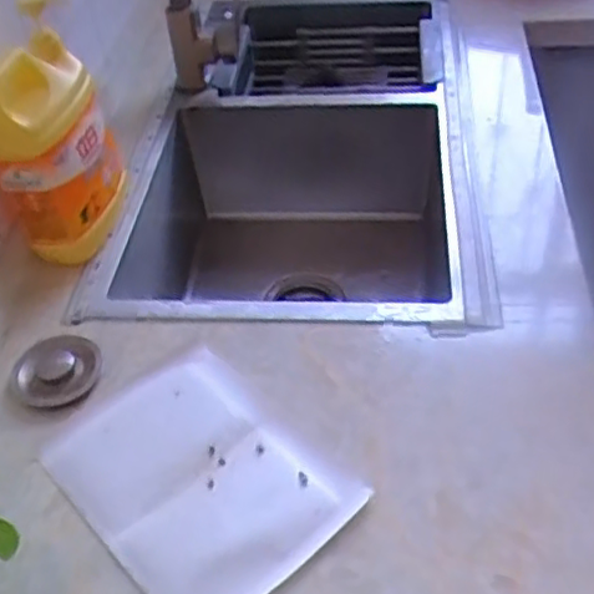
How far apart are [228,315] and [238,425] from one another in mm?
142

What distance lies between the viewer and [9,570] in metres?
0.608

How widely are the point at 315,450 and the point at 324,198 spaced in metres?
0.725

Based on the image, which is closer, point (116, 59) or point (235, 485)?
point (235, 485)

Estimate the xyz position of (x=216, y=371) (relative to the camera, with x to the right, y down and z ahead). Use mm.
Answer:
(-77, 71, 737)

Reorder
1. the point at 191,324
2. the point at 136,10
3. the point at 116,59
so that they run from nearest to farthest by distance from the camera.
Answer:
the point at 191,324 < the point at 116,59 < the point at 136,10

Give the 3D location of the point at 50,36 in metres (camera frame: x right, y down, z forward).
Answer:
(-0.245, -0.258, 0.764)

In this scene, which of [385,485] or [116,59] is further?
[116,59]

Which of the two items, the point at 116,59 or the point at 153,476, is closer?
the point at 153,476

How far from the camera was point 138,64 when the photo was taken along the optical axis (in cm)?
114.9

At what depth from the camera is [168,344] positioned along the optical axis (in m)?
0.774

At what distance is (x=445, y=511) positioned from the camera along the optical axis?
24.68 inches

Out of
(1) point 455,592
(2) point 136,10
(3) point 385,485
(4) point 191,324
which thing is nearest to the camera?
(1) point 455,592

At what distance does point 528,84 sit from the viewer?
1.332 metres

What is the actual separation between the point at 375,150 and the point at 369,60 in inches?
7.16

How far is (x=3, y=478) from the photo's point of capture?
2.164 ft

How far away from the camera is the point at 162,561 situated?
0.596 metres

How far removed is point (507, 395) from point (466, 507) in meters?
0.117

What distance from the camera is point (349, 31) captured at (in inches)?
50.11

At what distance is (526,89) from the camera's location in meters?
1.369

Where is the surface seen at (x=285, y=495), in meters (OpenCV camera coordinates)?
(-0.009, 0.162, 0.633)

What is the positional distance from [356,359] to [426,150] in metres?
0.579

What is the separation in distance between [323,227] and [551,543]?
679mm
